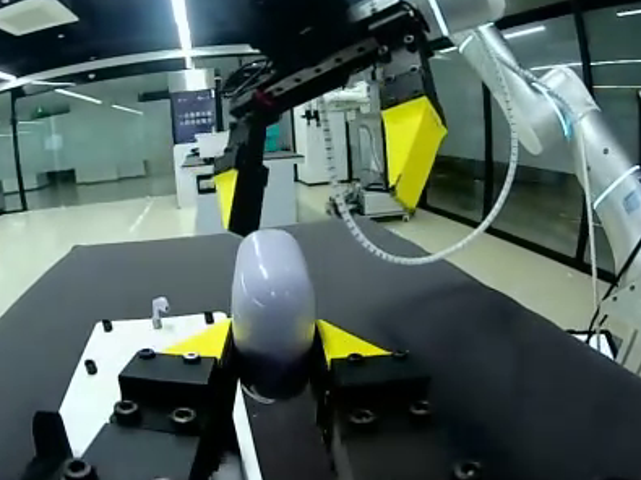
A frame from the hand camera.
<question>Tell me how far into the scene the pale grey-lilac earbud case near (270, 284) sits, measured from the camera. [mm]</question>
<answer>92 mm</answer>
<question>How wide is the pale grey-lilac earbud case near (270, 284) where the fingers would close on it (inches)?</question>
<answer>1.0 in</answer>
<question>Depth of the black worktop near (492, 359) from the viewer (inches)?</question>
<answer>9.6 in</answer>
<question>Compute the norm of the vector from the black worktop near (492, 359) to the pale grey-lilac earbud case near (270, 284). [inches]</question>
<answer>10.9 in</answer>
